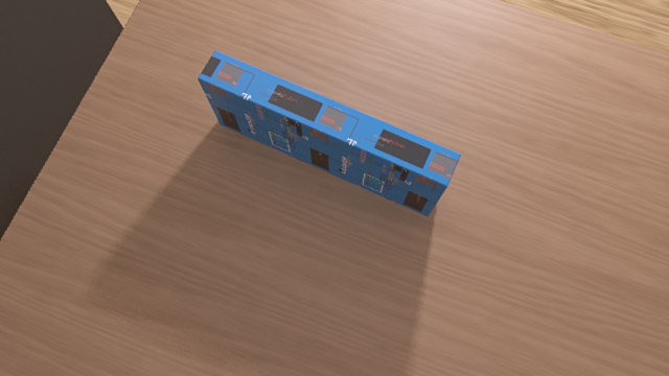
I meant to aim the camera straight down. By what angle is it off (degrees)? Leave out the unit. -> 18
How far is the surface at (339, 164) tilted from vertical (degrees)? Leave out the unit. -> 0
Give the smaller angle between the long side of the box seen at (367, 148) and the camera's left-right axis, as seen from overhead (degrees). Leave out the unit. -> 25
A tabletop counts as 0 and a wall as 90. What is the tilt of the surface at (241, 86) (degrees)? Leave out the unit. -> 0
